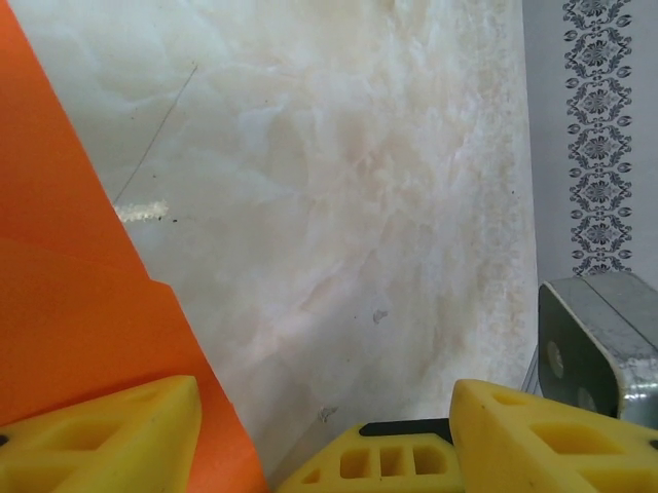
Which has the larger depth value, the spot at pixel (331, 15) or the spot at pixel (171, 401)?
spot at pixel (331, 15)
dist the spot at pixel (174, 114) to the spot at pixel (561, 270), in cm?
63.0
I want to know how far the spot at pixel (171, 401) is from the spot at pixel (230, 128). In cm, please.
7.5
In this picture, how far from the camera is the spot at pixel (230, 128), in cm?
11.7
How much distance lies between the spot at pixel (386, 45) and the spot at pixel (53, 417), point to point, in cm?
19.5
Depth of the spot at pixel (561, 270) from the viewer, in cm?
59.2
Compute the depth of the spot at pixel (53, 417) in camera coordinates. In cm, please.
7.0
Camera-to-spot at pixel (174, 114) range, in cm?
10.2
